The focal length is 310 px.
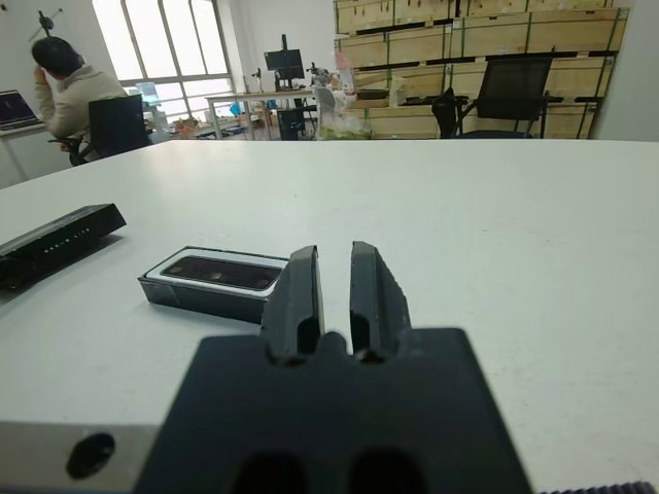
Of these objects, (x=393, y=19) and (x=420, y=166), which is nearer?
(x=420, y=166)

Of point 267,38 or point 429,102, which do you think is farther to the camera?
point 267,38

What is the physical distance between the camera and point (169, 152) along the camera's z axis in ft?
2.558

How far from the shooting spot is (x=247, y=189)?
440 mm

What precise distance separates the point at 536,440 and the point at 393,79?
9.365 feet

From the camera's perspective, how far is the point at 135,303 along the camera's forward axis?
221 mm

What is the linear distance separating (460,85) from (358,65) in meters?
0.879

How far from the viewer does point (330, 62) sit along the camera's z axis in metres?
3.466

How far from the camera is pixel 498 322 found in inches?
6.97

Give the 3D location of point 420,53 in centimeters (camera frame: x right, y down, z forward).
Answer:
(61.8, -162.5, 234.1)

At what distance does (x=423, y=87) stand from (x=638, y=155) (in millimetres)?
2351

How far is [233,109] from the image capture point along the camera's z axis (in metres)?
3.758

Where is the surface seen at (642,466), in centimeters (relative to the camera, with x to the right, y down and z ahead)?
(11.1, 7.5, 10.7)

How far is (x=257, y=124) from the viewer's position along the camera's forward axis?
3.853 m

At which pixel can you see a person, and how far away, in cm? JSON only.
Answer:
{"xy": [66, 87], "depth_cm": 165.1}

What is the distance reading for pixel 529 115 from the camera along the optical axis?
193.5 cm

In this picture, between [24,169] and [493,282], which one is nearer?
[493,282]

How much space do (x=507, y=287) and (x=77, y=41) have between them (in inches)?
162.99
